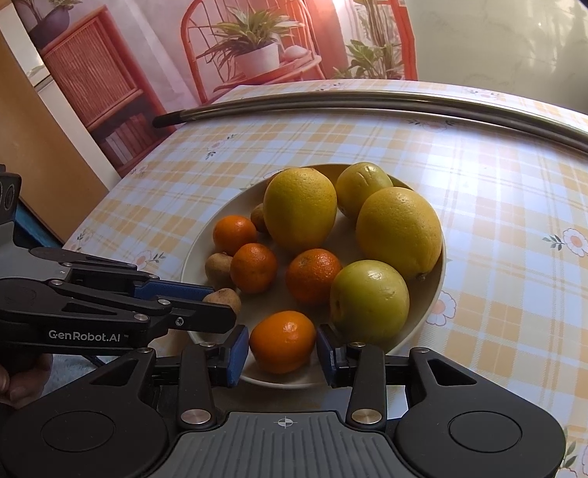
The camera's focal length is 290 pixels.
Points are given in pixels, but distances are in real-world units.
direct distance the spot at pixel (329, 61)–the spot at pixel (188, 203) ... 81.3 cm.
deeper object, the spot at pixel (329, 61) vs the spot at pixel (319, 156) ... The spot at pixel (329, 61).
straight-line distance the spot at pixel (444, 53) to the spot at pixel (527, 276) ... 131.5 cm.
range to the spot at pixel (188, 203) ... 34.2 cm.
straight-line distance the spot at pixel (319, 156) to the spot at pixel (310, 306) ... 19.7 cm.
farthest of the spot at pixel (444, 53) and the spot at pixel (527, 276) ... The spot at pixel (444, 53).
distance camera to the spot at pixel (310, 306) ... 18.9 cm.
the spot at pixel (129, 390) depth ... 5.7 cm.
